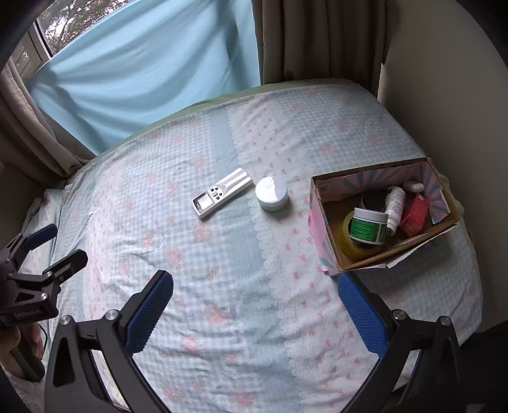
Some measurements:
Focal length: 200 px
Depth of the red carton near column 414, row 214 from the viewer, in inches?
11.9 inches
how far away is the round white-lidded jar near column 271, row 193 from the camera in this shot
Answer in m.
0.408 metres
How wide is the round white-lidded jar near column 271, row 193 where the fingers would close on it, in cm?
6.8 centimetres
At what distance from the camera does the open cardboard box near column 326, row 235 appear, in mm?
303 millimetres
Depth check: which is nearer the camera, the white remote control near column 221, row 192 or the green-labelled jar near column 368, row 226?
The green-labelled jar
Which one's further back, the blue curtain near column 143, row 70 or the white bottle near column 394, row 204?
The blue curtain
